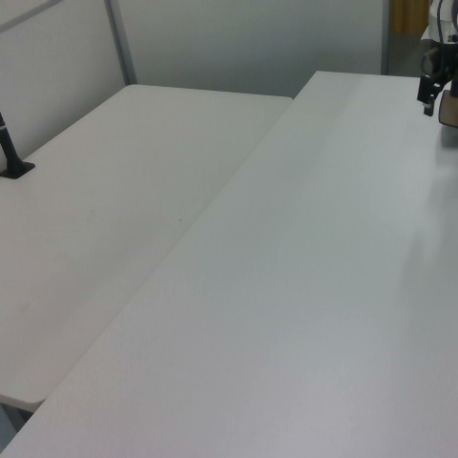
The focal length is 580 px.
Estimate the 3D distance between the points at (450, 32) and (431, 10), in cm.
5.8
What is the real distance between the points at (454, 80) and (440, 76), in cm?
9.8
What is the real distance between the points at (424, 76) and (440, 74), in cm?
3.5
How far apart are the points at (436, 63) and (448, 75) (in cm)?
4.3
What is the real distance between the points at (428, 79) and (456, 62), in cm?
6.3
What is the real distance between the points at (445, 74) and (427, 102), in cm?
6.7
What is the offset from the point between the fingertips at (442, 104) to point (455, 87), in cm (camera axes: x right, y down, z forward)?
3.0, -3.9, 0.1
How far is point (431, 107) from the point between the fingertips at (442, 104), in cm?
5.5
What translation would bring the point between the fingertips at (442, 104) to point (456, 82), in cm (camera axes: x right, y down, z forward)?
3.0, -4.7, -0.8
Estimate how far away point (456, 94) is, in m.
1.31
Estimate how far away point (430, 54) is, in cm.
120.6
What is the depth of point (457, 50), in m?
1.17
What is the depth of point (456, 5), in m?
1.01
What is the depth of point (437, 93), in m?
1.24
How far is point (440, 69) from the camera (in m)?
1.20
